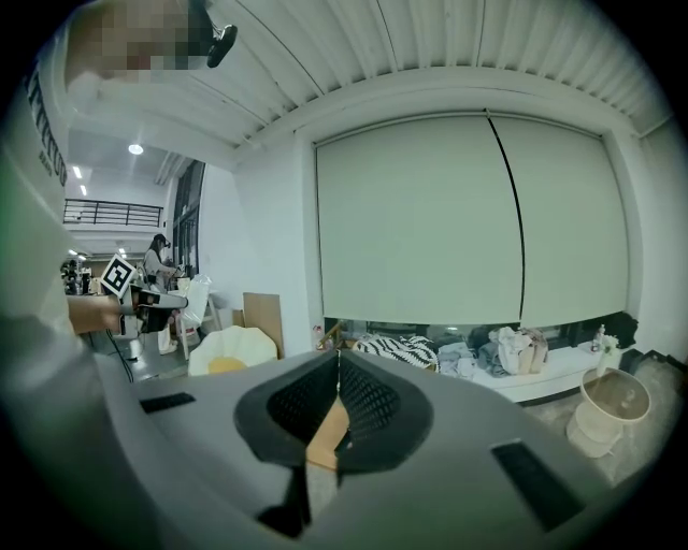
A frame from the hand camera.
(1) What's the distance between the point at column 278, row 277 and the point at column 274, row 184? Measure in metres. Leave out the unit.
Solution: 0.99
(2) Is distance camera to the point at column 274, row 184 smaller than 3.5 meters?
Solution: Yes
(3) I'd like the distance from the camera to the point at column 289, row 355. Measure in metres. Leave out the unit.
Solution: 1.54
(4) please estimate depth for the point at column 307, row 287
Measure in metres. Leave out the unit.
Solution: 1.42
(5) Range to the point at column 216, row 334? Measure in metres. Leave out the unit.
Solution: 1.43
